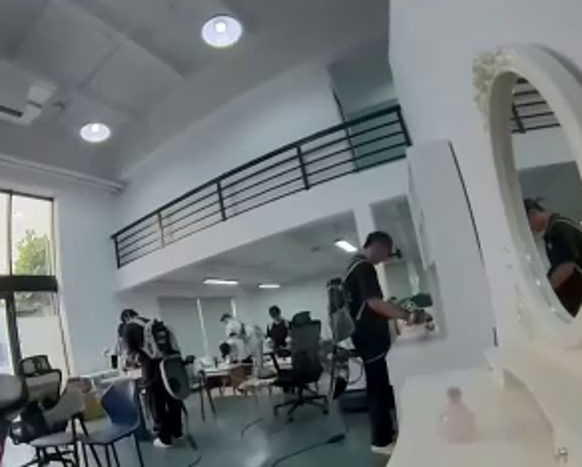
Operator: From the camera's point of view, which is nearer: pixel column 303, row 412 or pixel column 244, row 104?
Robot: pixel column 303, row 412
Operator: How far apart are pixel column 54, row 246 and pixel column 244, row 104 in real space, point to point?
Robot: 452cm
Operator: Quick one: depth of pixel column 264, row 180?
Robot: 482cm
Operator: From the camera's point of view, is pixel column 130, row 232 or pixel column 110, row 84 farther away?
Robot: pixel column 130, row 232
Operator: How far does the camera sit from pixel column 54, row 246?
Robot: 523cm
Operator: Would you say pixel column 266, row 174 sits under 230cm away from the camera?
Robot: no
